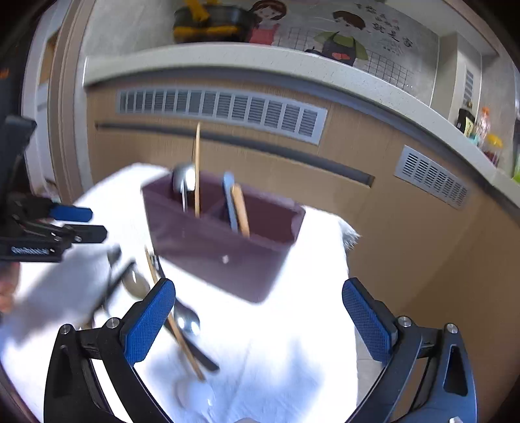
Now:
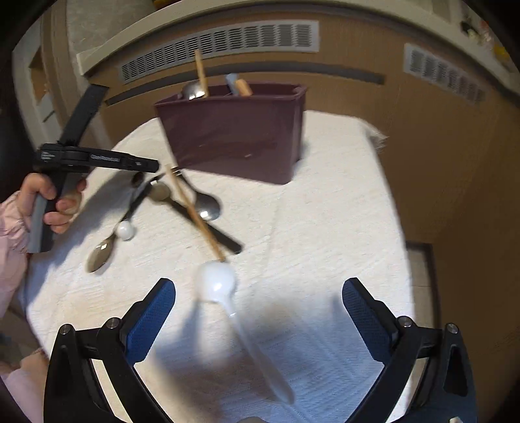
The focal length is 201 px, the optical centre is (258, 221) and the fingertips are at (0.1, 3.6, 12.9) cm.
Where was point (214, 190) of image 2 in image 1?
[193, 301]
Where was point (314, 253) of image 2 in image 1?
[279, 378]
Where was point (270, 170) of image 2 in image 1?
[249, 292]
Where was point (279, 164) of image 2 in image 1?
[259, 290]
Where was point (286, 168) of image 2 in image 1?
[265, 293]
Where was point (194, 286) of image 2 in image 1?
[176, 396]
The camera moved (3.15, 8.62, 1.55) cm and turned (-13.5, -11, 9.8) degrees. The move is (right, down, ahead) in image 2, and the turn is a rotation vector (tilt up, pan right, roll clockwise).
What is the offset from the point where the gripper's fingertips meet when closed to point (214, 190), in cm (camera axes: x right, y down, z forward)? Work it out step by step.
Same point in image 1: (193, 301)
Lens distortion: too large to triangulate
Depth by eye ≈ 23.9 cm
Right of the camera ≈ -5.5 cm
Down from the camera ≈ -3.7 cm
From the fingertips = (right, down, depth) - fingertips = (-5.5, -3.7, 23.9) - (0.1, 3.6, 12.9) = (-5.6, -7.3, 11.0) cm
Between the fingers? no
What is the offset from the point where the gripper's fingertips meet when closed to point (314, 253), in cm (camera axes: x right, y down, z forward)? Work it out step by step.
Same point in image 1: (279, 378)
Lens distortion: too large to triangulate
Depth by eye ≈ 17.2 cm
Right of the camera ≈ 4.9 cm
Down from the camera ≈ 2.9 cm
From the fingertips = (right, down, depth) - fingertips = (4.9, 2.9, 17.2) - (0.1, 3.6, 12.9) = (4.8, -0.7, 4.3) cm
Between the fingers? no
